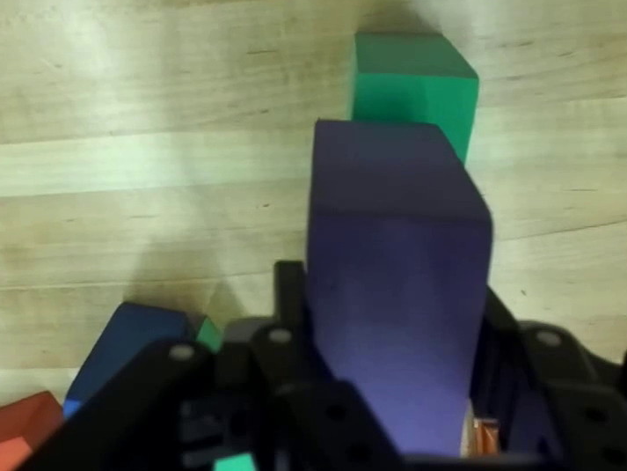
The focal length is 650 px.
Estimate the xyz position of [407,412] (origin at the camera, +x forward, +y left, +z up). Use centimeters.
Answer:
(14.5, -2.1, -3.9)

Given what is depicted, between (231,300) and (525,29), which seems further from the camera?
(231,300)

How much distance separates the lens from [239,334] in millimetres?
139

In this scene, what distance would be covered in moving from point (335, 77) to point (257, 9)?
0.04 metres

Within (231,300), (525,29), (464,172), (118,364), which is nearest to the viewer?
(464,172)

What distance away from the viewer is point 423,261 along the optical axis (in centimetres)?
13.4

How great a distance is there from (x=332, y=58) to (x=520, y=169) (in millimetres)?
94

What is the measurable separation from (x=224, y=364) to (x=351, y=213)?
3.9 cm

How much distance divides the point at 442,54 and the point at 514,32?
2.11 inches

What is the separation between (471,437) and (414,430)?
0.22 meters

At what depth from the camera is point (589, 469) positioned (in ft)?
0.29

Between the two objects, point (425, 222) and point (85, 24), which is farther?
point (85, 24)

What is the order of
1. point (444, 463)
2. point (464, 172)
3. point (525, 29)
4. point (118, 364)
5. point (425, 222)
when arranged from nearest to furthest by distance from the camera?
1. point (444, 463)
2. point (425, 222)
3. point (464, 172)
4. point (525, 29)
5. point (118, 364)

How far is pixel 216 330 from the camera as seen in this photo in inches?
12.95

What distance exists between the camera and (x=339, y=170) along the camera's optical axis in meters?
0.15

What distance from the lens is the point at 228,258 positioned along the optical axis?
12.37 inches

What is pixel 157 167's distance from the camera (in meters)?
0.29

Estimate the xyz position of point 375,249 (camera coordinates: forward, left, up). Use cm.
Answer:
(13.3, -1.3, -0.3)

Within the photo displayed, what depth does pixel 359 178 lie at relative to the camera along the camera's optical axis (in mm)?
150

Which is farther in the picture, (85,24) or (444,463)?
(85,24)

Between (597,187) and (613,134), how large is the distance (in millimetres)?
24

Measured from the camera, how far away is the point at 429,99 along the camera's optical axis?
0.20 metres

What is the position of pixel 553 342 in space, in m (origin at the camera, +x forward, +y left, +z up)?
(0.129, -0.046, -0.021)
